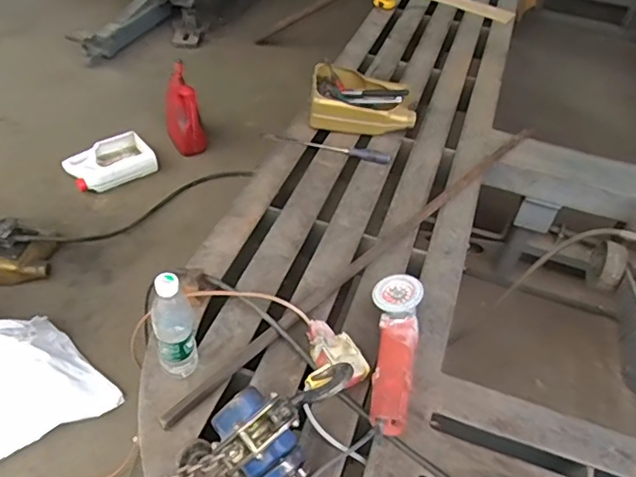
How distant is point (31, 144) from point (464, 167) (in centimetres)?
171.6

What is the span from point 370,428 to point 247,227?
530 mm

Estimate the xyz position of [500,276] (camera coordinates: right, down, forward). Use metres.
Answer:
(0.639, 0.134, 1.903)

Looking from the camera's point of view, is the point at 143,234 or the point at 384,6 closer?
the point at 143,234

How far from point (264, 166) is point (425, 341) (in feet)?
1.983

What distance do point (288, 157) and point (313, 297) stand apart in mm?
458

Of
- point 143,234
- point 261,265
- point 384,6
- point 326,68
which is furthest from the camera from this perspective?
point 384,6

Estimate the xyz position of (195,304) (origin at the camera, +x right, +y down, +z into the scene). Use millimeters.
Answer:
(-230, 124, 1018)

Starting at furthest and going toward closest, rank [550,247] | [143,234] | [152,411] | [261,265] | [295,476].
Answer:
[143,234], [550,247], [261,265], [152,411], [295,476]

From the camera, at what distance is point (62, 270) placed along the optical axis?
5.731 feet

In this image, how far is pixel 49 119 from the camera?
231.8 centimetres

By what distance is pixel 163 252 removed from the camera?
74.91 inches

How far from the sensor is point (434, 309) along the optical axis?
3.582 feet

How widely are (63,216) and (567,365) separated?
1.803 m

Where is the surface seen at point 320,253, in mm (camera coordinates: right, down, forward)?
(6, 32, 1167)

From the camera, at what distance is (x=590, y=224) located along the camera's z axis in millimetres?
1513

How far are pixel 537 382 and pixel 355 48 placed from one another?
123.3cm

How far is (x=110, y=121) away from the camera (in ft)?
7.625

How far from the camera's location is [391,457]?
0.852 m

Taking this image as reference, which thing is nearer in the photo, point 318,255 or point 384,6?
point 318,255

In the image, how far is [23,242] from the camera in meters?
1.684

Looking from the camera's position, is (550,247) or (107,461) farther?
(550,247)

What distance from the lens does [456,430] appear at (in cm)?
94.7
